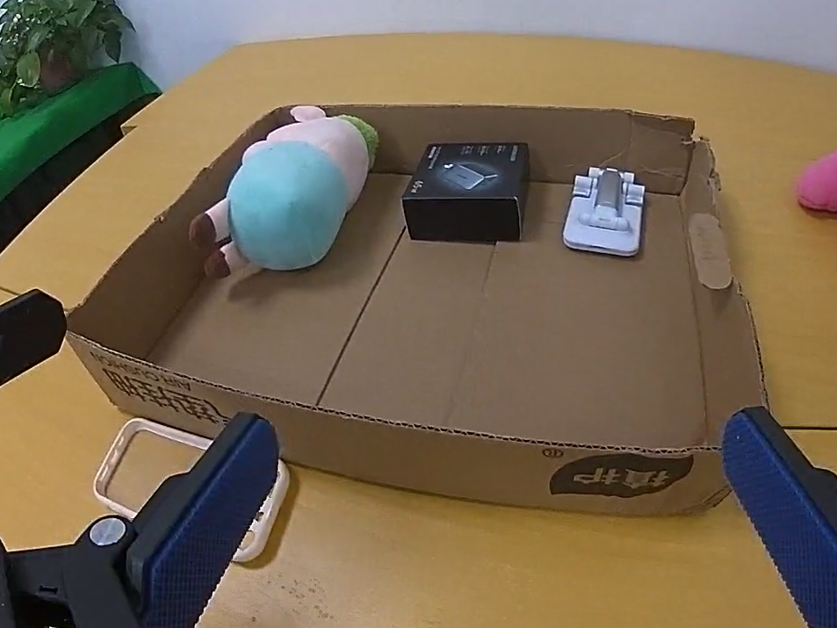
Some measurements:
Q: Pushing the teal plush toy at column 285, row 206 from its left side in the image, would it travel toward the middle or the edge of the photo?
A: the middle
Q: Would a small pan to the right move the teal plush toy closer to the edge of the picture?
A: yes
